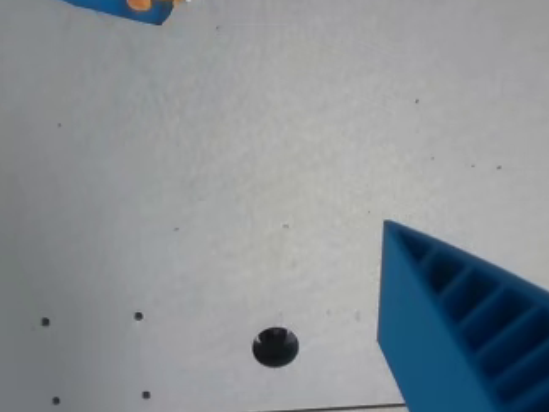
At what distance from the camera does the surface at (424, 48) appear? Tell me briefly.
It's about 355 mm away.
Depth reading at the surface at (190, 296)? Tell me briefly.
It's about 385 mm away.
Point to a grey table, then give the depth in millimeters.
(315, 93), 358 mm
